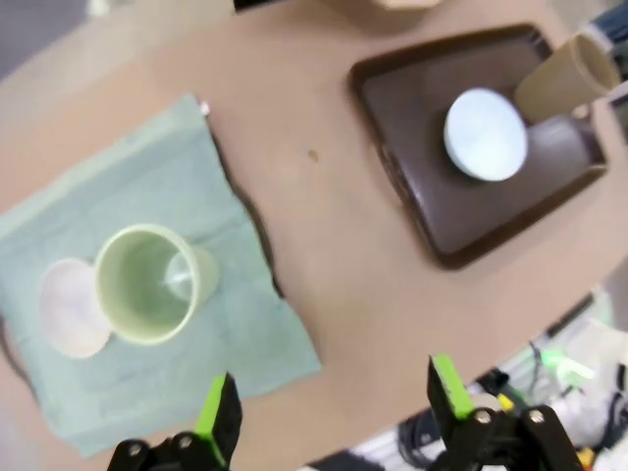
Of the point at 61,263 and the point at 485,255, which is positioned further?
the point at 485,255

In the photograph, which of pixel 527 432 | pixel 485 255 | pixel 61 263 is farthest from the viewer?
pixel 485 255

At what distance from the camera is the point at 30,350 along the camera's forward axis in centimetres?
34.1

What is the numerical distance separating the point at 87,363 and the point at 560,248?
71.8 cm

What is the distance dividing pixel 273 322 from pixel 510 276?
0.362 meters

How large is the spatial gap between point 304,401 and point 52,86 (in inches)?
21.18

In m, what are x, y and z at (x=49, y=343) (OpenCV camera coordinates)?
(-0.321, 0.125, 0.347)

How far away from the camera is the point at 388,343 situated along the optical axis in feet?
1.468

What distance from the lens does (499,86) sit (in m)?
0.464

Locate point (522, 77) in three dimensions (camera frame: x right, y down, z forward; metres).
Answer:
(0.350, -0.272, 0.466)

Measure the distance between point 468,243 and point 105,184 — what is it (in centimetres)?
46.3

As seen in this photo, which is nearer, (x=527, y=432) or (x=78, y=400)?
(x=527, y=432)

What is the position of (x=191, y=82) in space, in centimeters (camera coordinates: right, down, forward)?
(-14.6, -20.0, 40.0)

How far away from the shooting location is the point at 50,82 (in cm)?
35.7

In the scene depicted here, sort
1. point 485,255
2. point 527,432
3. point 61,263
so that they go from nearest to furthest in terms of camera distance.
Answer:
point 527,432, point 61,263, point 485,255

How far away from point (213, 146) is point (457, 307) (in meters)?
0.387

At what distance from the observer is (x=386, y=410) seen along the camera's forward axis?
443 millimetres

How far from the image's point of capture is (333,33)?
1.444 feet

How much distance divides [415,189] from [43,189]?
47.2 cm

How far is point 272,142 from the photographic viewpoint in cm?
42.0

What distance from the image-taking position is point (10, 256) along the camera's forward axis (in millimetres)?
339

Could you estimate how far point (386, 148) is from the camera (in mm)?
441

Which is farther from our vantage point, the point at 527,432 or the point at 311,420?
the point at 311,420
